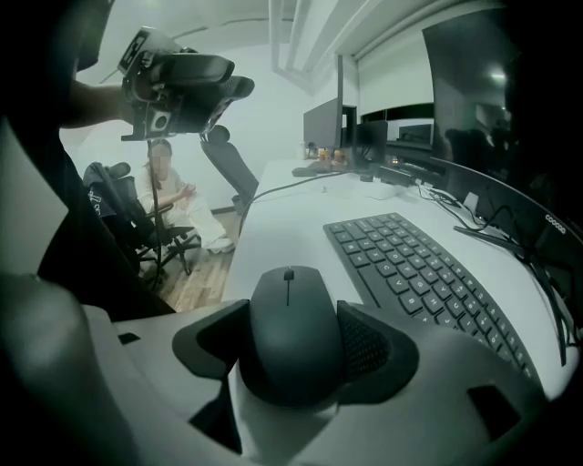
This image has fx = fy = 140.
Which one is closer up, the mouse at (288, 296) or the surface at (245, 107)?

The mouse at (288, 296)

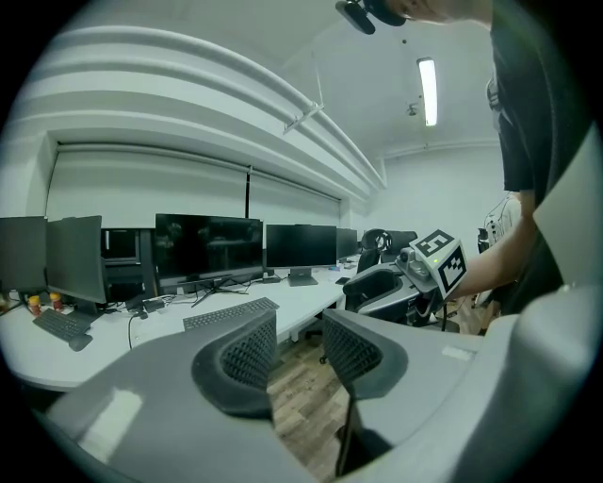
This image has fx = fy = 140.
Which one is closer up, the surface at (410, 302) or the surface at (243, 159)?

The surface at (410, 302)

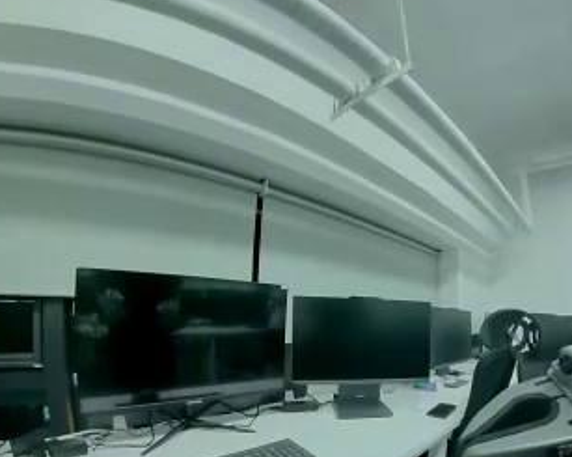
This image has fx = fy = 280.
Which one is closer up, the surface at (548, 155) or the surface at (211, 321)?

The surface at (211, 321)

